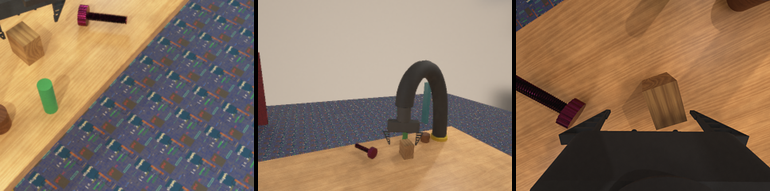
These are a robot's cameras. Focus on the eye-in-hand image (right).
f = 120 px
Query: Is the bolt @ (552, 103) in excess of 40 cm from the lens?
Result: No.
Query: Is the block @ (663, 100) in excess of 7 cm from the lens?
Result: Yes.
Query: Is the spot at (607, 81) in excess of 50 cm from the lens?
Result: No.
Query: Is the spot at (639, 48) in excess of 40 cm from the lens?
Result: No.
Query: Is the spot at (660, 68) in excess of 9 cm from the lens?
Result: Yes.
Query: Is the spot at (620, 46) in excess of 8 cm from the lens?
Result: Yes.
